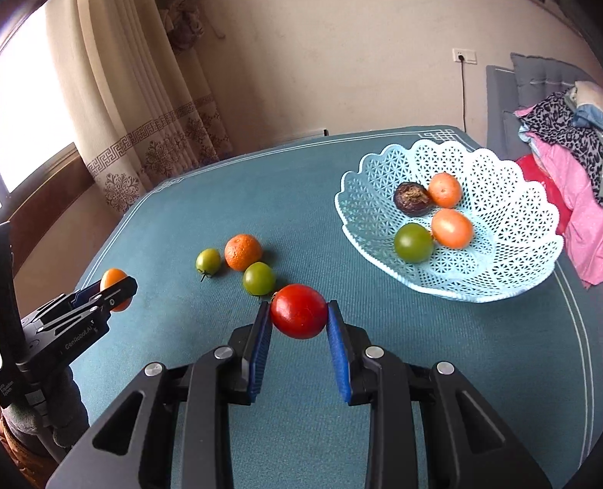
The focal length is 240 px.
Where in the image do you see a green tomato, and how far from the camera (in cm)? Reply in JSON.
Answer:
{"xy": [413, 243], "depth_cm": 17.9}

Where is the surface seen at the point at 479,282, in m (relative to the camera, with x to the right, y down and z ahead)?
(0.149, 0.031, 0.154)

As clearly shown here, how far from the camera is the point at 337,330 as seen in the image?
9.2 centimetres

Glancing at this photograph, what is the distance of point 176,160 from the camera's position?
80.3 centimetres

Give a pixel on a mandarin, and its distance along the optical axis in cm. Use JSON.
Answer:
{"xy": [242, 252], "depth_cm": 22.8}

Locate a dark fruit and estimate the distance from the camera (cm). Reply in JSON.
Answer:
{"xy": [411, 197], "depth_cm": 22.0}

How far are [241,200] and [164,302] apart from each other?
0.193 meters

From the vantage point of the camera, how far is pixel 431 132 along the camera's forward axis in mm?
395

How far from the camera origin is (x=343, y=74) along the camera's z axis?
1.055m

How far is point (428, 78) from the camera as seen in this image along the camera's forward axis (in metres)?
0.978

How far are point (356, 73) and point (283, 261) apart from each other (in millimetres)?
1300

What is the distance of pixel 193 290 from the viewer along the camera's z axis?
0.245 meters

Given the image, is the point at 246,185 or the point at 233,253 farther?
the point at 246,185

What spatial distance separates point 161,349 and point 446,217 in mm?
304

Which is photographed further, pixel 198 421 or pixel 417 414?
pixel 417 414

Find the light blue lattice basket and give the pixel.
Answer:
[504, 240]

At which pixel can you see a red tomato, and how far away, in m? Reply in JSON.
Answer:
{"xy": [299, 311], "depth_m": 0.109}

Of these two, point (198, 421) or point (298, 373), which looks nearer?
point (198, 421)

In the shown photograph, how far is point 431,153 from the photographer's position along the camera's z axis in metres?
0.241

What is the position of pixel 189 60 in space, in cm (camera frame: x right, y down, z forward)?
(-62.5, -104.3, 91.3)

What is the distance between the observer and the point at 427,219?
0.226 m

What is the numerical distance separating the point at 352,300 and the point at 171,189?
0.502m
